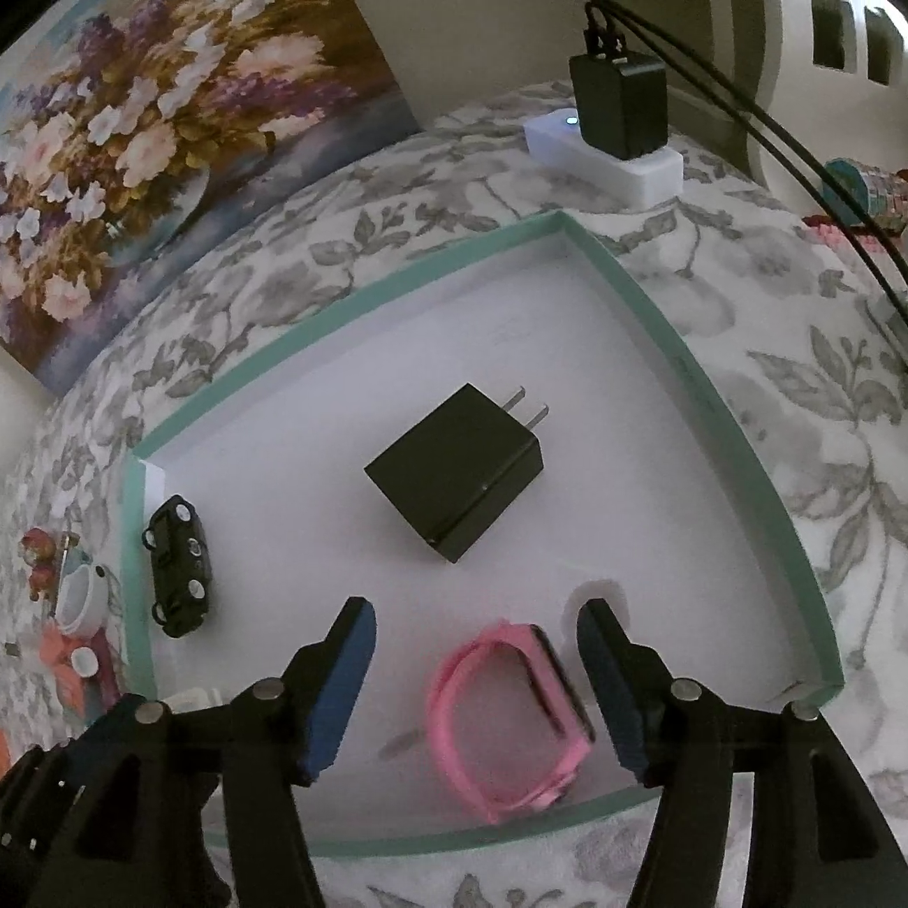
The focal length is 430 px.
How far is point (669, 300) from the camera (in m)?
0.18
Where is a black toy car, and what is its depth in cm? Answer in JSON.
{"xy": [171, 537], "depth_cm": 18.0}
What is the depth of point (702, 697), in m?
0.07
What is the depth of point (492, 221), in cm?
22.7
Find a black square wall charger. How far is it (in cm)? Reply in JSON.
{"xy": [462, 464], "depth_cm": 14.3}
